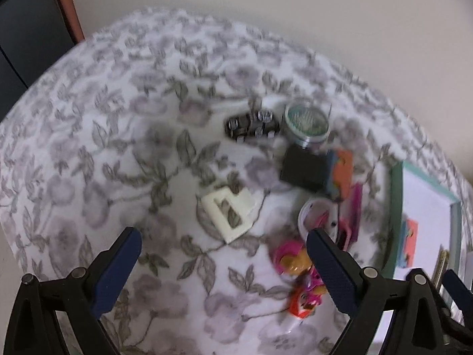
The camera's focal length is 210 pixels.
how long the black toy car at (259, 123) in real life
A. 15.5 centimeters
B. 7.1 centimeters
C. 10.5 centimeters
B
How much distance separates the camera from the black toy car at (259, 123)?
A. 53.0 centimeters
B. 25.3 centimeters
B
